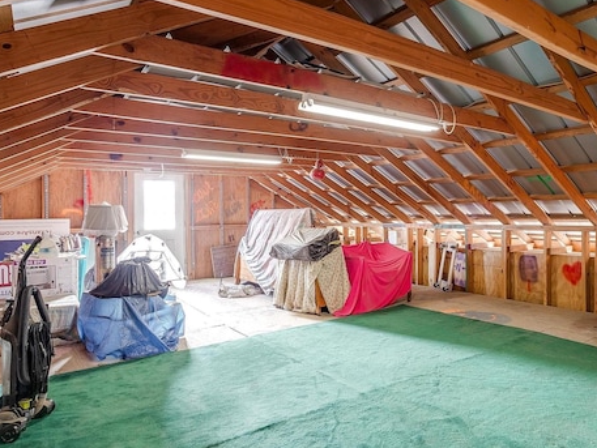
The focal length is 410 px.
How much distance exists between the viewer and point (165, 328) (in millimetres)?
4639

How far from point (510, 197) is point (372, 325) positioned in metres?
2.90

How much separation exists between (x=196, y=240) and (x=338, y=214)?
3489mm

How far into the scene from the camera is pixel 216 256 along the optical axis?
9.95m

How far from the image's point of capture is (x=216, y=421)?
296 cm

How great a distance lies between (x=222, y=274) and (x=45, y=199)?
13.0 ft

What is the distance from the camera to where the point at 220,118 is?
4598 millimetres

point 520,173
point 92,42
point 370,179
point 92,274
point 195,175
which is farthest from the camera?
point 195,175

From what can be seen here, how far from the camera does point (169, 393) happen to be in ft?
11.3

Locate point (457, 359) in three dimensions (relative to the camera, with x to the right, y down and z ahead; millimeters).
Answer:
(1556, 1321, 3966)

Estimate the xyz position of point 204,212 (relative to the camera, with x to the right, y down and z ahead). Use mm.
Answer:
(-2249, -290, 10003)

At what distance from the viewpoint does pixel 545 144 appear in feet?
15.4

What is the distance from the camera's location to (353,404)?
3.13 meters

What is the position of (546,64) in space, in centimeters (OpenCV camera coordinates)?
(234, -150, 376)

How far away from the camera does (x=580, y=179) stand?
16.2 ft

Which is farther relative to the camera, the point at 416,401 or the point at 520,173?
the point at 520,173

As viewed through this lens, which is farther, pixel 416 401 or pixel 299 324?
pixel 299 324

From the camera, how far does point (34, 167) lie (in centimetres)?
657

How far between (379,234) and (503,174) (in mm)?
4247

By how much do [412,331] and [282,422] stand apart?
2.59 m

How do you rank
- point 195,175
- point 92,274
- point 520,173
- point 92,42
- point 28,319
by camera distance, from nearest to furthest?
point 92,42, point 28,319, point 520,173, point 92,274, point 195,175

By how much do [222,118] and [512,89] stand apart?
292cm

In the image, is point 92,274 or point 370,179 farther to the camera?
point 370,179
